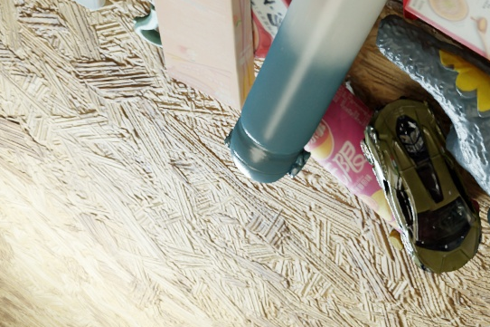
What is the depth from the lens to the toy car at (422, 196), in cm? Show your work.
Edge pixels: (390, 102), (456, 269)
Physical span across the view: about 15.2 cm
Apparent span = sqrt((456 - 390)^2 + (269 - 102)^2) = 180 px
Focal length: about 830 px
Depth = focal length * physical span / apparent span = 830 * 15.2 / 180 = 70.1 cm
